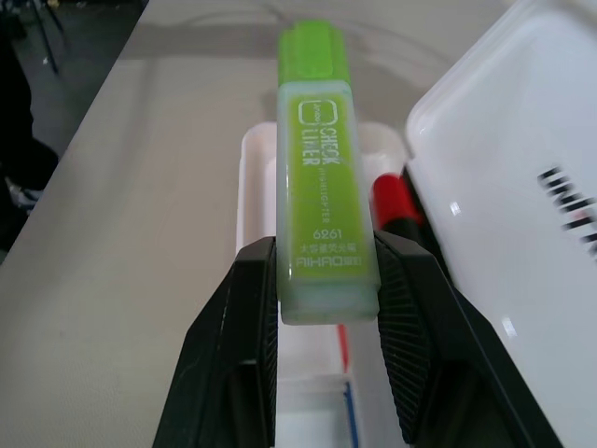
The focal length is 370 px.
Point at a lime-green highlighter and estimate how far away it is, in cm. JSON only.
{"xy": [328, 273], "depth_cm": 8.7}
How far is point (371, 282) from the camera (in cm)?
8.6
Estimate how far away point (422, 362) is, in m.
0.06
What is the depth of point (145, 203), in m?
0.20
